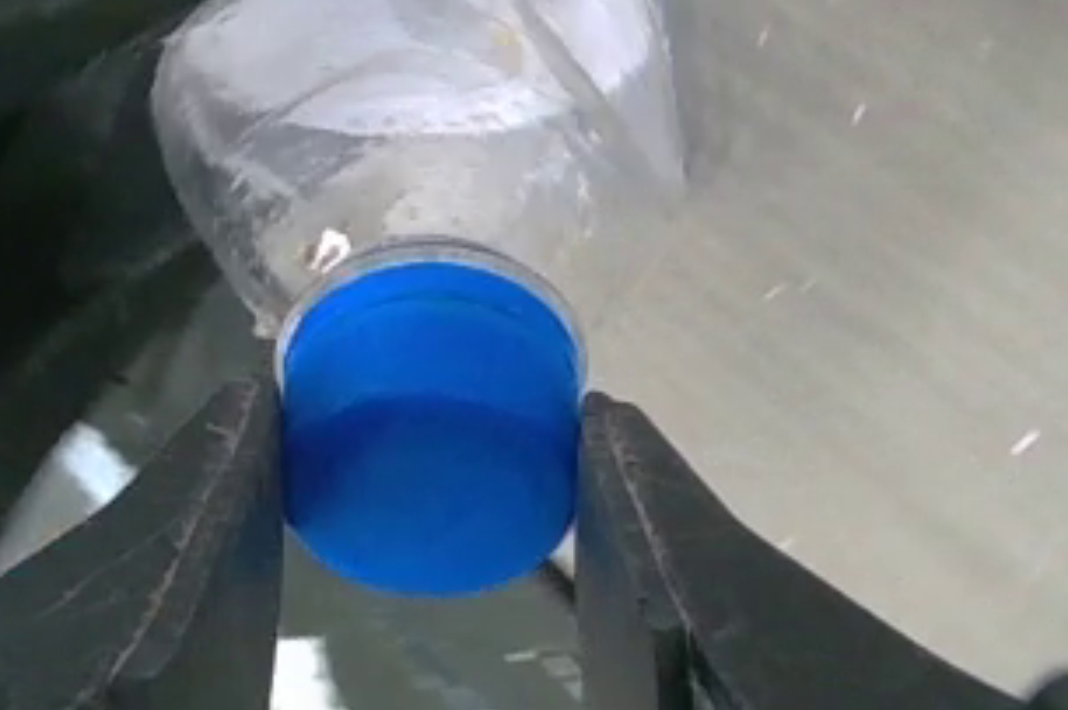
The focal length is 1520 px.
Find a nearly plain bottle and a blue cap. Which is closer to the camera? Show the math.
Nearly plain bottle: at (414, 99), depth ~ 16.9 cm
Blue cap: at (425, 372), depth ~ 13.6 cm
Depths: 13.6 < 16.9
Closer: blue cap
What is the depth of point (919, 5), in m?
0.388
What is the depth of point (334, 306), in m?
0.144
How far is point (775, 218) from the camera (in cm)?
42.0
